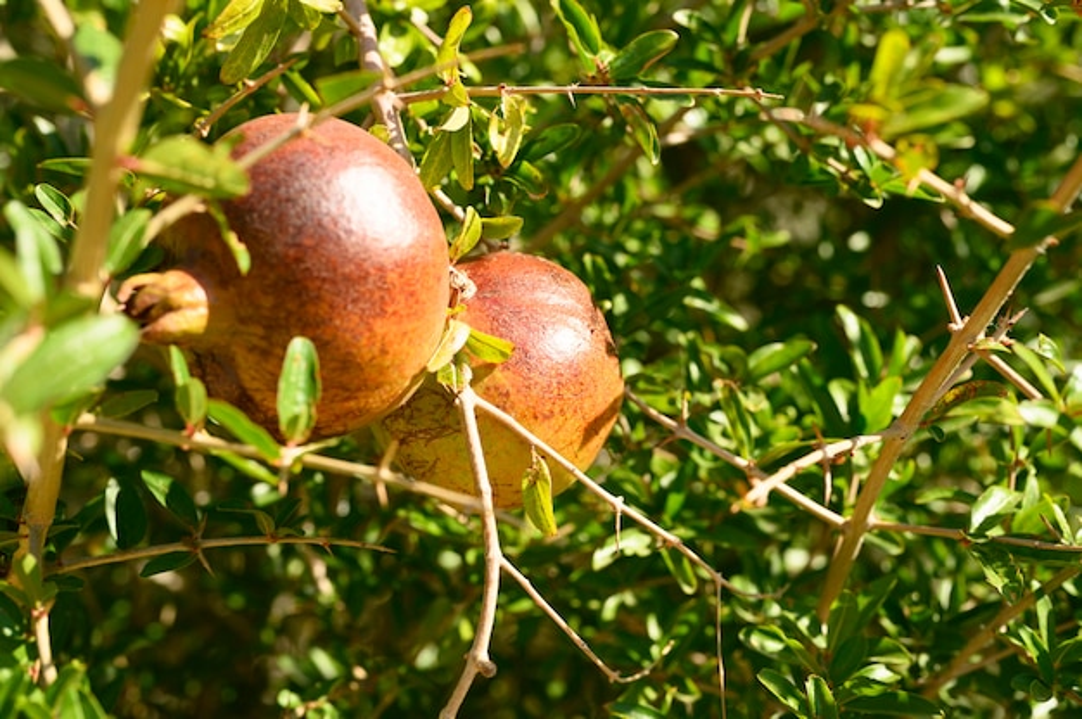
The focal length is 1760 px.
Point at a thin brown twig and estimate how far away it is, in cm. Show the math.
Location: (574, 633)
Endpoints: (500, 564), (642, 678)
Span in the image = √((642 − 500)² + (678 − 564)²) = 182 px
Physical span ≈ 5.9 cm
Distance = focal length × physical span / span in the image = 1760 × 5.9 / 182 = 57.1 cm
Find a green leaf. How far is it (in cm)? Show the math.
Location: (192, 168)
Endpoints: (139, 158), (248, 180)
Span in the image = √((248 − 139)² + (180 − 158)²) = 111 px
Physical span ≈ 2.9 cm
Distance = focal length × physical span / span in the image = 1760 × 2.9 / 111 = 46.0 cm
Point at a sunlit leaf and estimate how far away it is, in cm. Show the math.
Location: (298, 391)
Endpoints: (294, 443), (303, 337)
Span in the image = √((303 − 294)² + (443 − 337)²) = 106 px
Physical span ≈ 3.0 cm
Distance = focal length × physical span / span in the image = 1760 × 3.0 / 106 = 49.8 cm
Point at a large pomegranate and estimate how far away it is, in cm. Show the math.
Location: (308, 277)
Endpoints: (194, 363), (422, 190)
Span in the image = √((422 − 194)² + (363 − 190)²) = 286 px
Physical span ≈ 8.6 cm
Distance = focal length × physical span / span in the image = 1760 × 8.6 / 286 = 52.9 cm
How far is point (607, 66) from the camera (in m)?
0.67
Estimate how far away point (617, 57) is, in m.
0.66
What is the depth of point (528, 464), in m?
0.62
